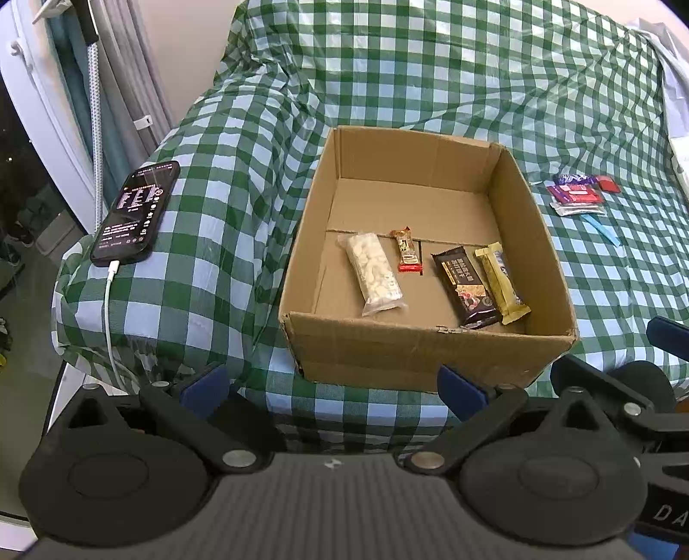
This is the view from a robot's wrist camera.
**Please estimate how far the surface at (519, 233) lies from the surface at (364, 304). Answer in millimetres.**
Roughly 232 millimetres.

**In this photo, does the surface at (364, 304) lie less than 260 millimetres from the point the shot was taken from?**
No

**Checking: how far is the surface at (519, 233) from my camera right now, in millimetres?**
376 millimetres.

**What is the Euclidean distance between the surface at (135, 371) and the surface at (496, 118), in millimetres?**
Somewhere around 755 millimetres.

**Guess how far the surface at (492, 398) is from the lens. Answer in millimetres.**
Around 89 millimetres.

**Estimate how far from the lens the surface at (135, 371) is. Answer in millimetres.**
That's 284 millimetres.

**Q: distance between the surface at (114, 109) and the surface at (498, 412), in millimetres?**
Somewhere around 925 millimetres.

